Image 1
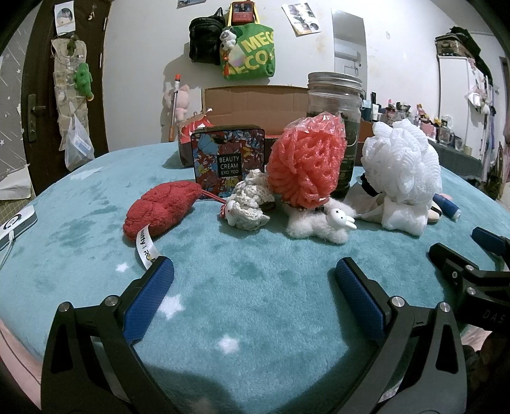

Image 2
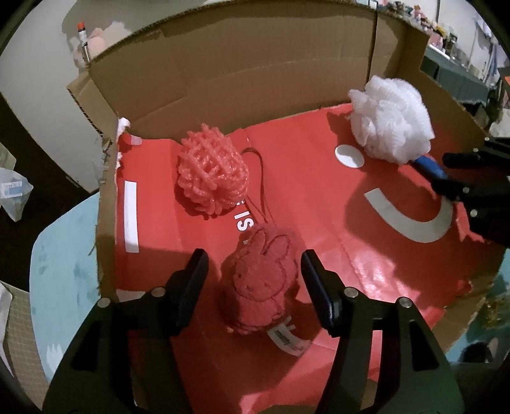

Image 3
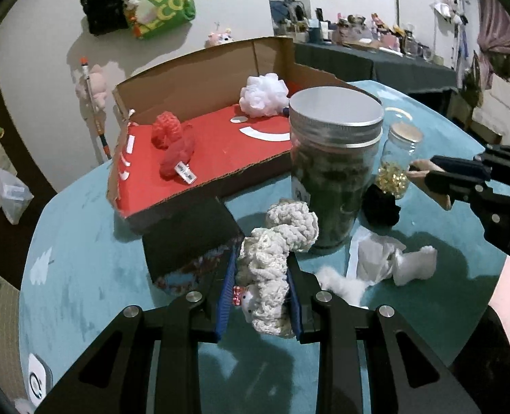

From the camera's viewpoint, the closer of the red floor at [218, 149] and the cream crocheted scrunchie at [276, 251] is the cream crocheted scrunchie.
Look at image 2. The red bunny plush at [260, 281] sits 10.3 cm from the camera.
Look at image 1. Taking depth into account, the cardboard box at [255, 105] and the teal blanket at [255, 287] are 48.1 cm apart.
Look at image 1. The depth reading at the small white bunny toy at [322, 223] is 13.1 cm.
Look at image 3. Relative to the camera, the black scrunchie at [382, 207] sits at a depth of 17.4 cm.
